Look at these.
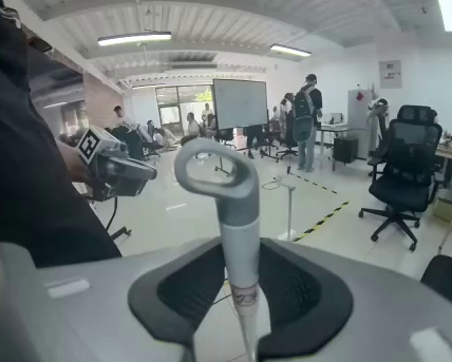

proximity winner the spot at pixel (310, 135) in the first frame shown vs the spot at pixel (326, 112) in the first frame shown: the spot at pixel (310, 135) in the first frame shown
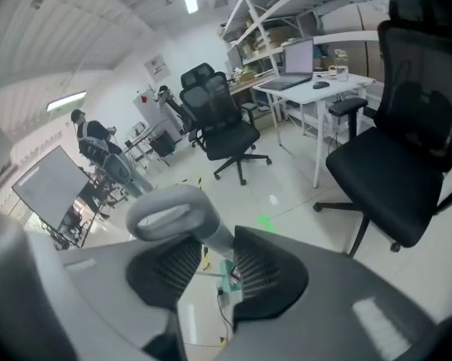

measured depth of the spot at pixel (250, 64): 1.89 meters
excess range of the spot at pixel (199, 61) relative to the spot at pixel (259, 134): 1.20 meters
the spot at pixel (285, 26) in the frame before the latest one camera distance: 2.29 meters
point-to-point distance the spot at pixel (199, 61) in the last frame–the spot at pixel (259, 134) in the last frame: 2.90 meters
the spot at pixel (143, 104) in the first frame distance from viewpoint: 5.00 meters
